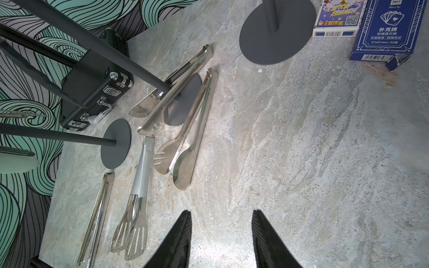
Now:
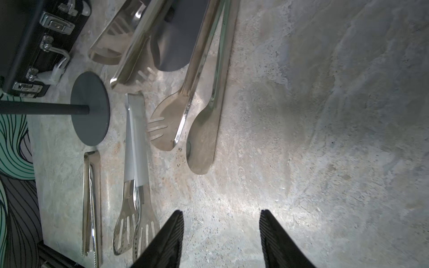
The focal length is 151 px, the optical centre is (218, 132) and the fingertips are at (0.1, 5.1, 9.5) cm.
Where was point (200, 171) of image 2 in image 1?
[181, 189]
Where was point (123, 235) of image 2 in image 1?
[119, 237]
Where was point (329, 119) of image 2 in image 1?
[250, 161]
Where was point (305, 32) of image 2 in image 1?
[240, 116]
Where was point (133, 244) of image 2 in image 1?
[126, 247]
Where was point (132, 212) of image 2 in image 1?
[130, 220]
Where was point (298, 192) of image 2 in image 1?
[235, 203]
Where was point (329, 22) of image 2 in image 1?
[250, 113]
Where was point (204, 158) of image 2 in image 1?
[186, 181]
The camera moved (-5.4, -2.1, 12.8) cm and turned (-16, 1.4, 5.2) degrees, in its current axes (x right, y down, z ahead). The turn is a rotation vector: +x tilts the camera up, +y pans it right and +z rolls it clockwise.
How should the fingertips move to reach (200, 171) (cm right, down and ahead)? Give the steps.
In image 1: (181, 189)
Lens distortion: small, but non-square pixels can throw off triangulation
Estimated depth ~ 19.8 cm
Right of the camera ~ -2.4 cm
Down from the camera ~ 4.8 cm
From the fingertips = (right, down, depth) - fingertips = (-2.4, 4.8, 19.8) - (0.1, 5.1, 9.5) = (-2.5, -0.3, 10.3) cm
Between the fingers? no
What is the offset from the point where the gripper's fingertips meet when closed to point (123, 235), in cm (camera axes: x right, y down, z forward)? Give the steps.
In image 1: (119, 237)
Lens distortion: small
Corrected for the turn = (119, 237) rotated by (16, -1.4, -5.2) degrees = (135, 192)
Disparity in y = 192 - 235 = -43 px
Pixels from centre = 192 - 132 = 60 px
Depth = (focal length * move down - pixels from centre * move ahead) / disparity = (151 * (-2.1) - 60 * 12.8) / (-43) = (-317.1 - 768) / (-43) = -1085.1 / (-43) = 25.2 cm
Right of the camera ~ -16.0 cm
Down from the camera ~ 16.1 cm
From the fingertips = (right, down, depth) - fingertips = (-16.0, 16.1, 25.2) - (0.1, 5.1, 9.5) = (-16.1, 11.0, 15.7) cm
Between the fingers? no
